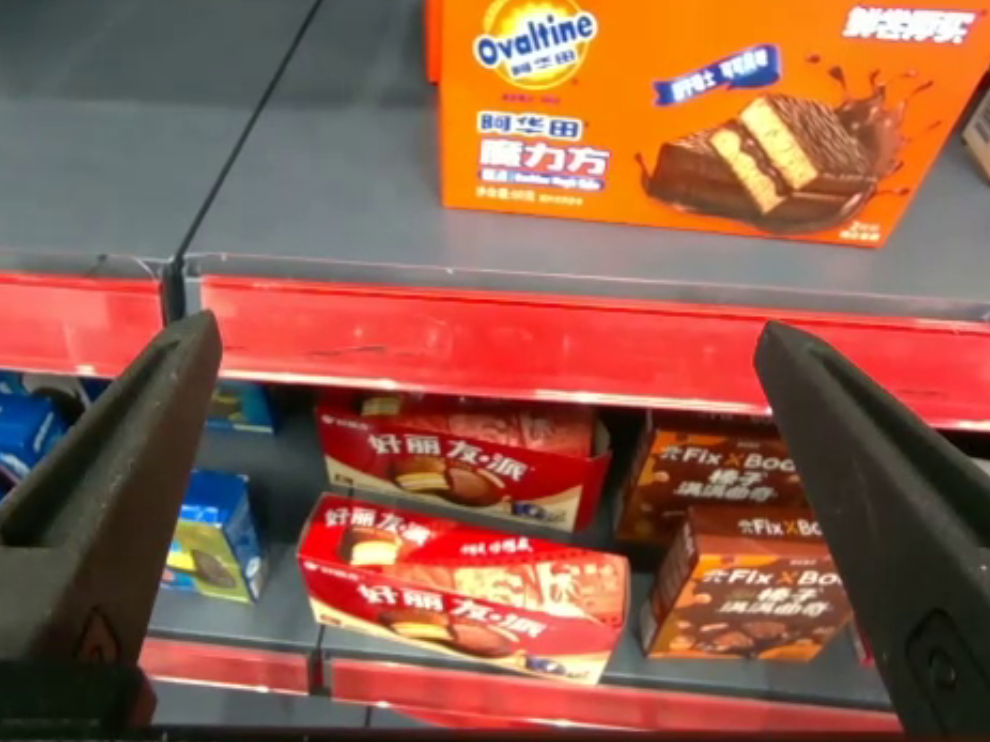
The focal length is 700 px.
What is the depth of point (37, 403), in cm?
58.7
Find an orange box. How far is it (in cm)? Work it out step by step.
Location: (725, 103)
Edges: (439, 111), (961, 111)
Apparent size = 961 − 439 = 522 px
Actual size ≈ 16.9 cm
Depth = focal length × actual size ÷ apparent size = 700 × 16.9 ÷ 522 = 22.7 cm
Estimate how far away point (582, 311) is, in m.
0.25
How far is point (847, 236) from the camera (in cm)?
25.9
